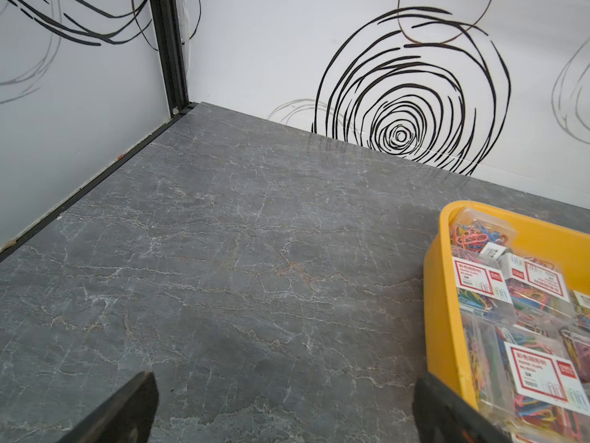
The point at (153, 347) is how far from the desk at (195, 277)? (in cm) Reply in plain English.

Looks like 6.8 centimetres.

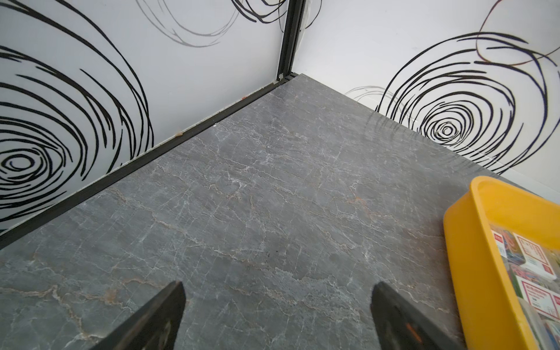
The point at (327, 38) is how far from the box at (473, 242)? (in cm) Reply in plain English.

Looks like 49.9 centimetres.

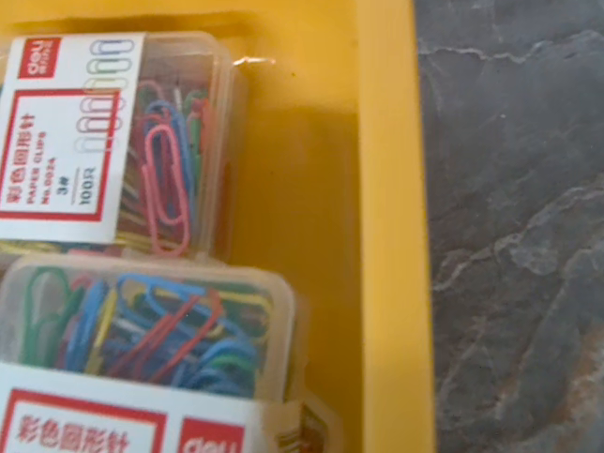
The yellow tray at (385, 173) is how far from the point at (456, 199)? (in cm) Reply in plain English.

Looks like 7.4 centimetres.

